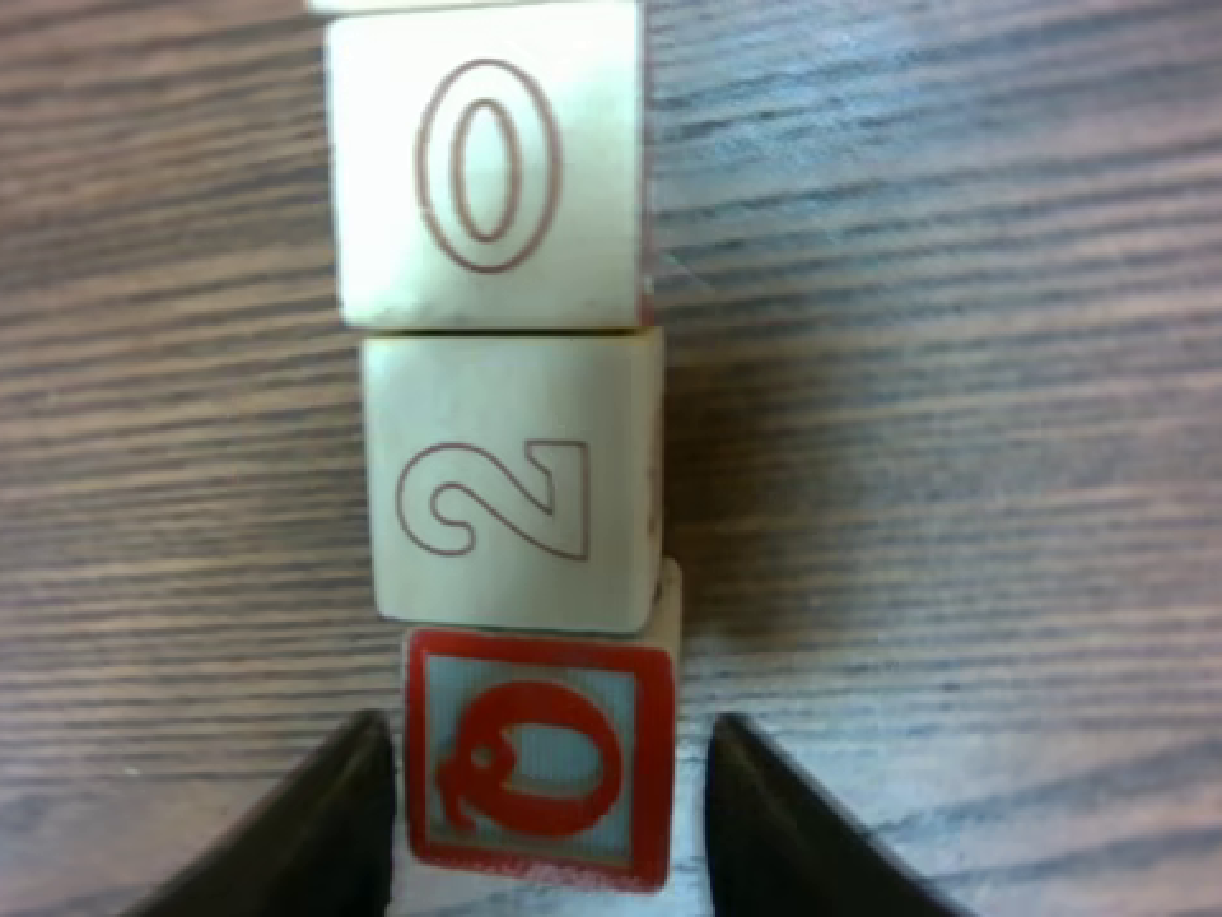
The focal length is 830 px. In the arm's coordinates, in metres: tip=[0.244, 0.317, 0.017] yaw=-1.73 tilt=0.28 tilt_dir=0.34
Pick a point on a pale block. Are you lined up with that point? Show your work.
Pale block: pixel (538, 711)
Going straight down, the gripper lands at: (543, 758)
Offset right in the image ≈ 0.001 m
Offset up in the image ≈ 0.008 m
Image right, in the arm's axes = (cos(yaw), sin(yaw)) = (cos(-1.73), sin(-1.73)) = (-0.159, -0.987)
Image up, in the arm's axes = (-sin(yaw), cos(yaw)) = (0.987, -0.159)
Move = offset right × image right + offset up × image up = 0.001 × (-0.159, -0.987) + 0.008 × (0.987, -0.159) = (0.008, -0.002) m
Target = tip + move = (0.244, 0.317) + (0.008, -0.002) = (0.252, 0.315) m
Length of the move = √(0.008² + (-0.002)²) = 0.008 m
Lined up (within 0.02 m)? 0.008 < 0.02, so yes
